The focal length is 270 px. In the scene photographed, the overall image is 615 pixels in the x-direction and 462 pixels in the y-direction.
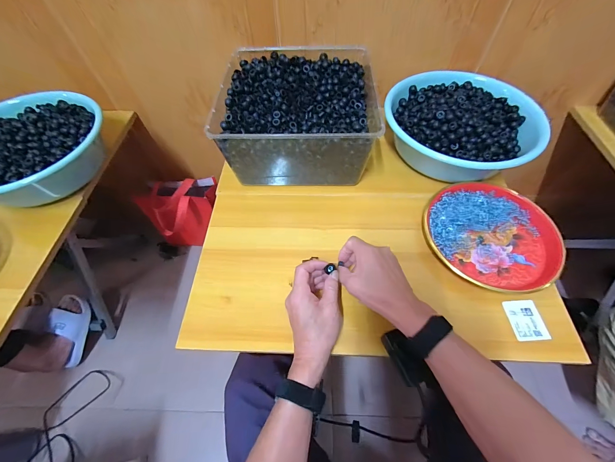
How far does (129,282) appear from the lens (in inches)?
38.64

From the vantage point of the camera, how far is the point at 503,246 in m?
0.47

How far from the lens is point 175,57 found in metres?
0.62

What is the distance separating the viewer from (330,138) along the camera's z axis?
0.47m

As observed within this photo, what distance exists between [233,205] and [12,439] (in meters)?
0.84

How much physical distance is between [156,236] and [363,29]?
94.6 centimetres

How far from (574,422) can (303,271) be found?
926 millimetres

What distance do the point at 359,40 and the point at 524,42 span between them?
342 millimetres

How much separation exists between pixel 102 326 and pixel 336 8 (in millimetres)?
1045

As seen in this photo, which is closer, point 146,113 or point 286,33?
point 286,33

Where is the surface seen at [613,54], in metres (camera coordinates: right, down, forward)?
(0.667, -0.384, 0.596)

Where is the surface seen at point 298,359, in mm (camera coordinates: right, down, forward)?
(-12, 168, 359)

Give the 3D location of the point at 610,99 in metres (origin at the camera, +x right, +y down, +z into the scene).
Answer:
(0.695, -0.301, 0.626)

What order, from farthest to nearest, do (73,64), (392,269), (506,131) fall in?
(73,64) → (506,131) → (392,269)

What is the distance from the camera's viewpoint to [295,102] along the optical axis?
563 millimetres

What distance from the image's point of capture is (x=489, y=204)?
0.49 m

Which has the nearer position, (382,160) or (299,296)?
(299,296)

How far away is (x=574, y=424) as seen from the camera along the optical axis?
0.73m

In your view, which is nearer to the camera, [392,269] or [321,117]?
[392,269]

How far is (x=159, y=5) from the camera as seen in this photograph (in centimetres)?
54.4

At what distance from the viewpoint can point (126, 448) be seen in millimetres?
726

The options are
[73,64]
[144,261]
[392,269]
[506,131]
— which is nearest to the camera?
[392,269]

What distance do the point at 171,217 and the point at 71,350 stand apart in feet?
1.62
